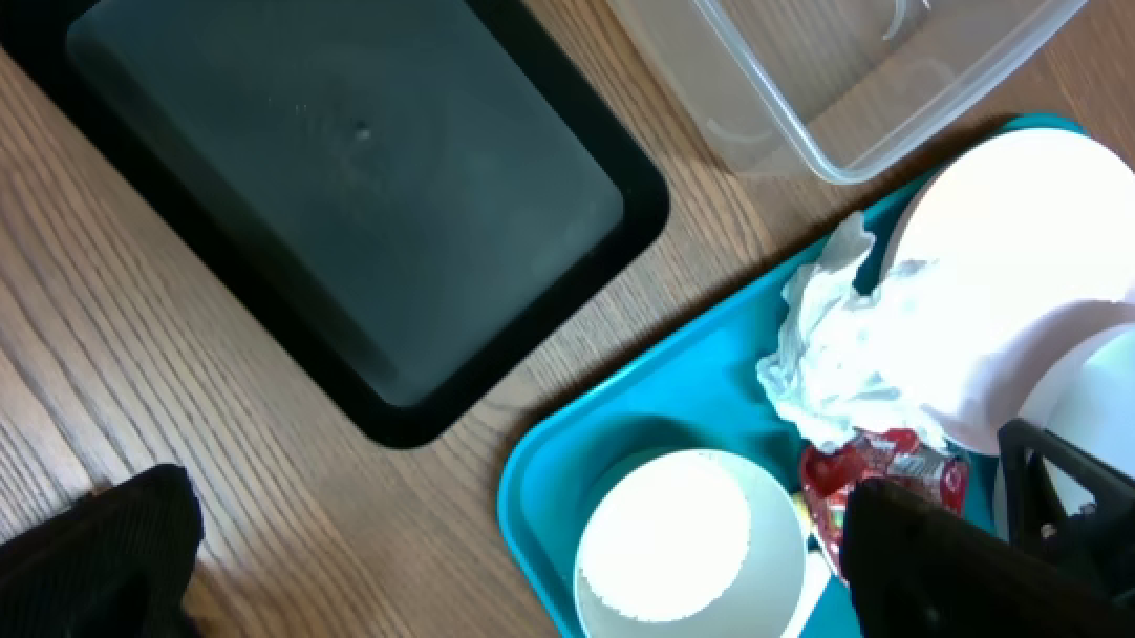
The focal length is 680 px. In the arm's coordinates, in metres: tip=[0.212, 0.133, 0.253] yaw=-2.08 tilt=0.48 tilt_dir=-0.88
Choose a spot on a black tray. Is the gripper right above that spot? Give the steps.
Black tray: pixel (410, 282)
Where the gripper would land: (426, 319)
Offset right in the picture: about -0.008 m
Offset up in the picture: about 0.019 m
Picture right, in the arm's axes = (cos(yaw), sin(yaw)) = (cos(-2.08), sin(-2.08)) = (-0.487, -0.873)
Picture up, in the arm's axes = (-sin(yaw), cos(yaw)) = (0.873, -0.487)
Move = offset right * picture right + offset up * picture up = -0.008 * (-0.487, -0.873) + 0.019 * (0.873, -0.487) = (0.020, -0.002) m
Target = tip + move = (0.212, 0.133) + (0.020, -0.002) = (0.232, 0.131) m
Length of the move = sqrt(0.020^2 + (-0.002)^2) = 0.02010 m
Lined up (within 0.02 m)? 0.02010 >= 0.02, so no
